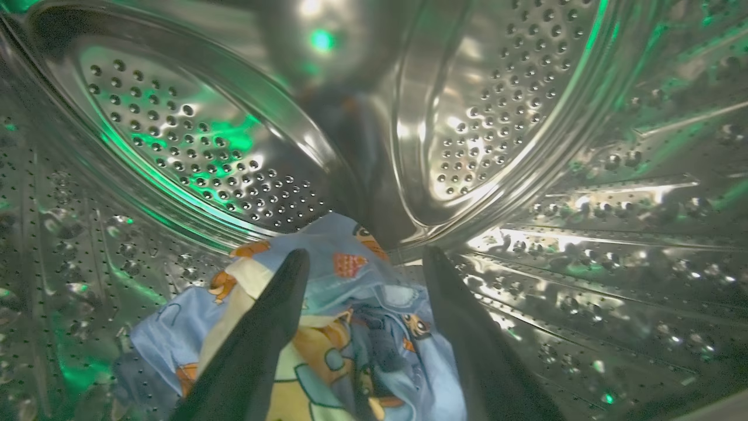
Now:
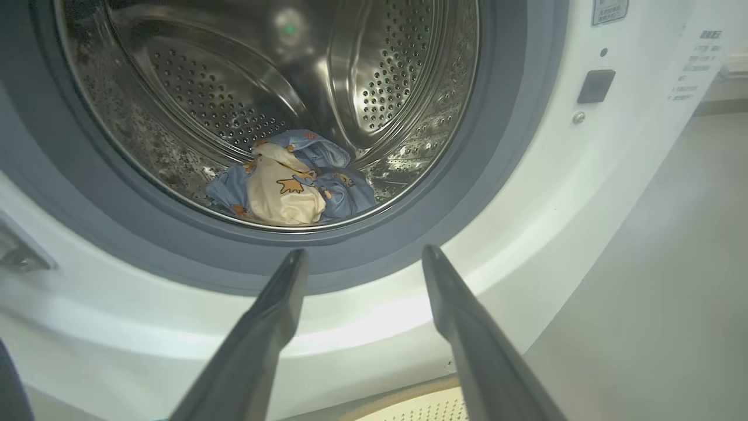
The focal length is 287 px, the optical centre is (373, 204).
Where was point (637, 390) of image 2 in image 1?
out of view
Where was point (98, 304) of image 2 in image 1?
out of view
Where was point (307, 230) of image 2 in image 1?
out of view
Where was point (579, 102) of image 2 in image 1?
out of view
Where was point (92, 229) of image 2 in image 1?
out of view
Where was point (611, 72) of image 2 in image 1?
out of view
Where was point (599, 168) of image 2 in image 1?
out of view
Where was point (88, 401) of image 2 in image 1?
out of view
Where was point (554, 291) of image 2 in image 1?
out of view
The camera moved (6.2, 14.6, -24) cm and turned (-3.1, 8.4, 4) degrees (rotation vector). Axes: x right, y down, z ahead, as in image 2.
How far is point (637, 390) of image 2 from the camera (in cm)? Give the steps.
Same point in image 1: out of view, so can't triangulate
Depth ~ 41.5 cm
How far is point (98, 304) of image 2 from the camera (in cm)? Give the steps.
Same point in image 1: out of view, so can't triangulate
Depth ~ 19.6 cm
